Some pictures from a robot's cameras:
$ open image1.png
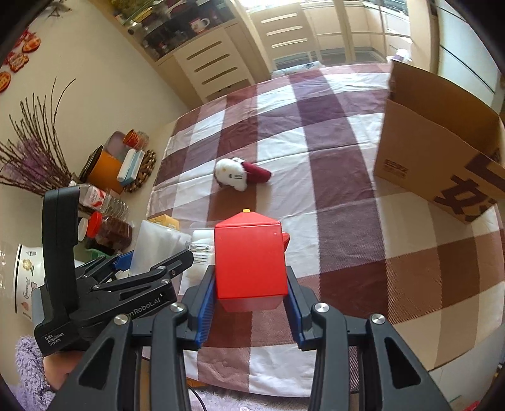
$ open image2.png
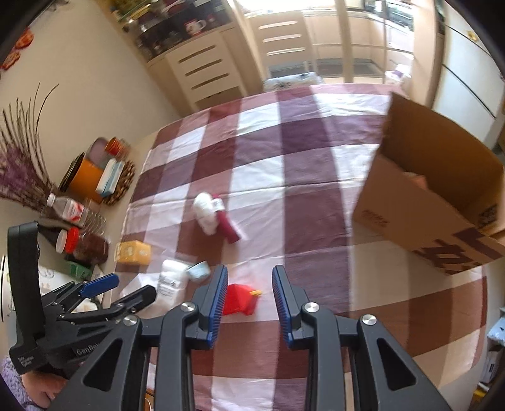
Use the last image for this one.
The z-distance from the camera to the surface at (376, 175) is 167 millimeters.
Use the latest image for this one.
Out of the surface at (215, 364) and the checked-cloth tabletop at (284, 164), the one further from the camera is the checked-cloth tabletop at (284, 164).
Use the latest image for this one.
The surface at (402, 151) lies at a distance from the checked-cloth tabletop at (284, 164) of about 233 millimeters.
